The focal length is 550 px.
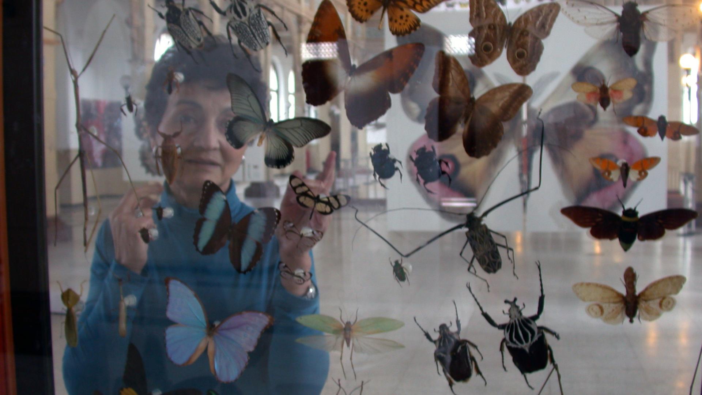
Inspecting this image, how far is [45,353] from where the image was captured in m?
1.18

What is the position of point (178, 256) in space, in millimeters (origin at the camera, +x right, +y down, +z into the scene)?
(-347, 119, 1107)

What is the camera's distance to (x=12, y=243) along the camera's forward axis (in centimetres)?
115

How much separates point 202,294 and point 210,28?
1.71 feet

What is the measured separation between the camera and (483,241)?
3.16ft

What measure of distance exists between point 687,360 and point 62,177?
123cm

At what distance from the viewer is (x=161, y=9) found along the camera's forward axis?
1.08 m

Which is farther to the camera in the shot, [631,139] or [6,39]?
[6,39]

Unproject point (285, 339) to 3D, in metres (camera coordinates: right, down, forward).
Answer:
(-0.13, 0.27, 1.06)

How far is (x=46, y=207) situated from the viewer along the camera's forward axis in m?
1.16

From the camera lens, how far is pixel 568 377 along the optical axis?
0.95 meters

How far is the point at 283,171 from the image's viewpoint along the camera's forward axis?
1.03 meters

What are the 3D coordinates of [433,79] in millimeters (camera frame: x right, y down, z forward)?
(143, -204, 951)

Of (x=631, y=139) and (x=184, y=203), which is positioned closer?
(x=631, y=139)

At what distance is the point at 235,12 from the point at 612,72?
68 centimetres

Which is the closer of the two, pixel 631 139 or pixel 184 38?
pixel 631 139

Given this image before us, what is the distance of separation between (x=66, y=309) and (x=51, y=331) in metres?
0.06

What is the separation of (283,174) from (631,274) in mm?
626

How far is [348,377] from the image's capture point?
1.03 metres

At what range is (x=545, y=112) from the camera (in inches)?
36.5

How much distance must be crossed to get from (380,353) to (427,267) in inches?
7.2
